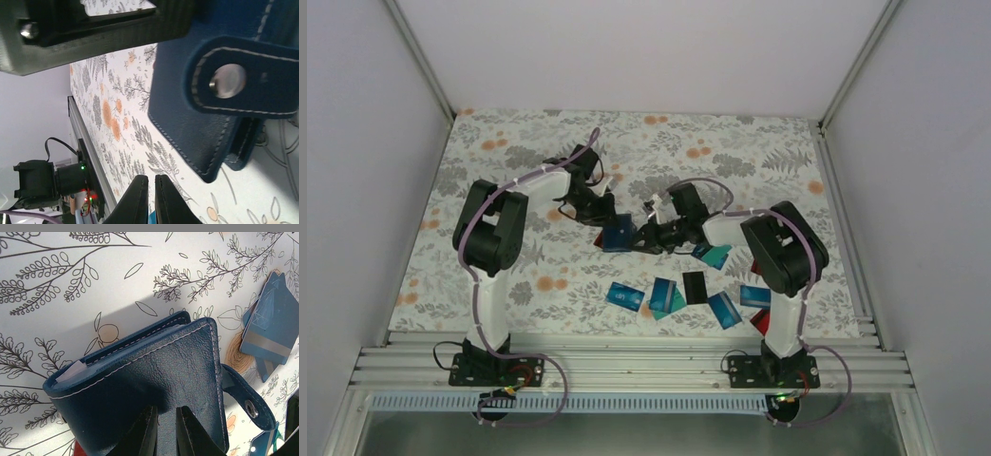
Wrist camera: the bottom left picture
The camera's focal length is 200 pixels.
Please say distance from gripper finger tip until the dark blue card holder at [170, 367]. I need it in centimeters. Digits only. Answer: 2.5
